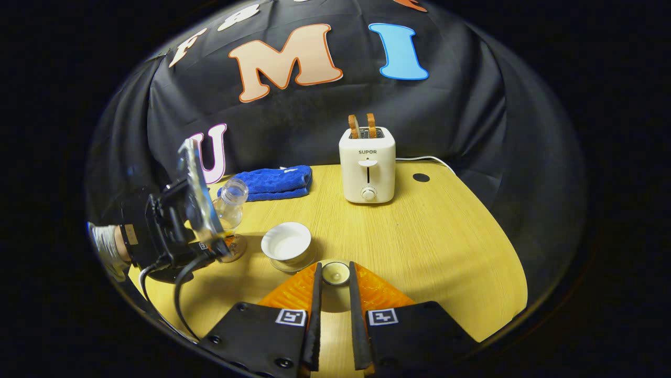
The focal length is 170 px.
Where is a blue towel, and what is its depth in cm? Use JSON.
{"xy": [273, 184], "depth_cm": 47.9}
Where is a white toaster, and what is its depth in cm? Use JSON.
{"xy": [367, 153], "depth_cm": 31.7}
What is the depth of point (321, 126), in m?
0.538
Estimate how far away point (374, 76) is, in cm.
40.0
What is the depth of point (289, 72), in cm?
39.7
